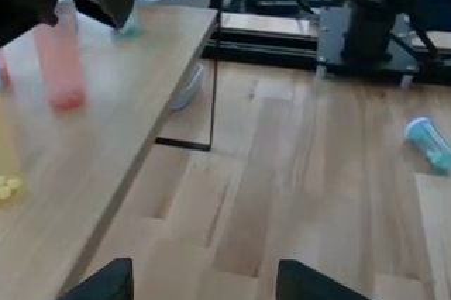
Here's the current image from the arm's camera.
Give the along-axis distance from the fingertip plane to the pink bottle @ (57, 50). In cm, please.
16.8 cm
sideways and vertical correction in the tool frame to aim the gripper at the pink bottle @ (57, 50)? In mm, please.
left: 74 mm; up: 49 mm
